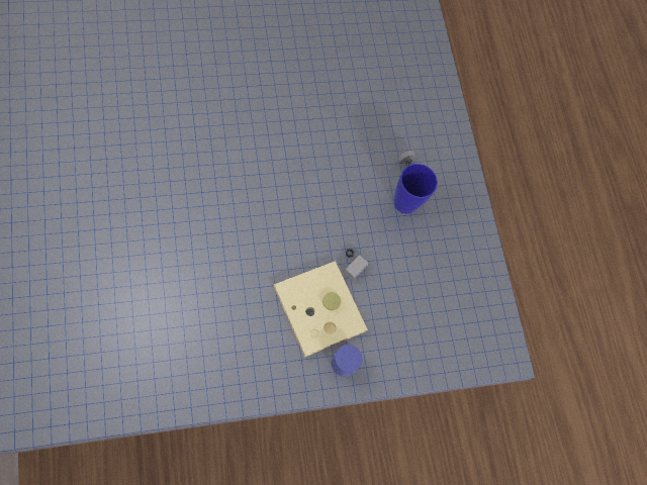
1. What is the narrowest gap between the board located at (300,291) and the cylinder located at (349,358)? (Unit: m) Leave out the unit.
0.012
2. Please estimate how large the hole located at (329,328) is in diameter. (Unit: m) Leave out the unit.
0.020
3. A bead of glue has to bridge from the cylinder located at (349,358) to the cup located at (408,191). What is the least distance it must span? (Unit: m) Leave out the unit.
0.256
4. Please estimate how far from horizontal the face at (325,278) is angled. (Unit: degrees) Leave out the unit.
0
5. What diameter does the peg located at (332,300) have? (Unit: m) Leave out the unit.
0.029
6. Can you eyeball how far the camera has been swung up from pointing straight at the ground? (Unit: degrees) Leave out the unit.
23
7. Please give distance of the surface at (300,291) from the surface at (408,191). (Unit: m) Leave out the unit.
0.269
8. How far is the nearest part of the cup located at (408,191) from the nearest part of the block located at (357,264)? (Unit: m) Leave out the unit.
0.111
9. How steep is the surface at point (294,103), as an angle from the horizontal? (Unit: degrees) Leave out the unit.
0
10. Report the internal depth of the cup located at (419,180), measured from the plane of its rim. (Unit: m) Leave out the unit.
0.089
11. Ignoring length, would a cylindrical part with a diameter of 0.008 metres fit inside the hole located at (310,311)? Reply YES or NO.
YES.
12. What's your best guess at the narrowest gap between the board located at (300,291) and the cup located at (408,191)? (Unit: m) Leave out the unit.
0.147
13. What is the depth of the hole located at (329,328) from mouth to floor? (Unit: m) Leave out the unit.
0.007
